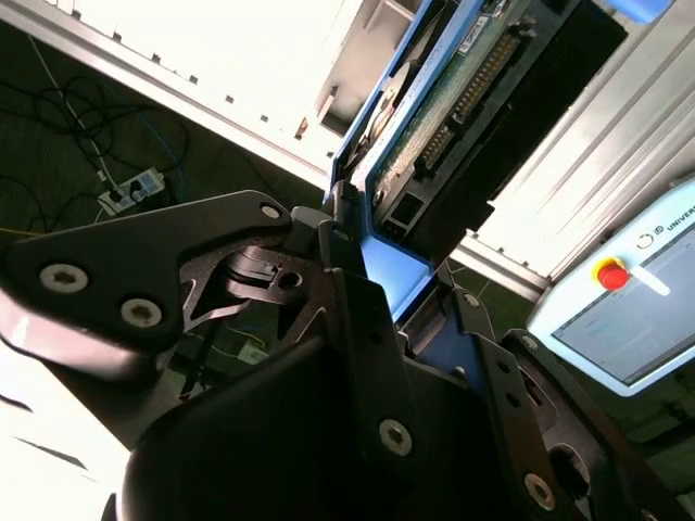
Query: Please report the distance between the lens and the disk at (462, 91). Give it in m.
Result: About 0.117 metres
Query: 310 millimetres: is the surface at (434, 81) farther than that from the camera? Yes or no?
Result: No
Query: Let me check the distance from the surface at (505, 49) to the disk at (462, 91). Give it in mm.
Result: About 14 millimetres
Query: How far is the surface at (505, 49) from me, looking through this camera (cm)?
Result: About 11.0 centimetres
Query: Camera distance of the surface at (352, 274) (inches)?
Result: About 3.8 inches
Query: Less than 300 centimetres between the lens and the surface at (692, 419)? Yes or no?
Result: Yes
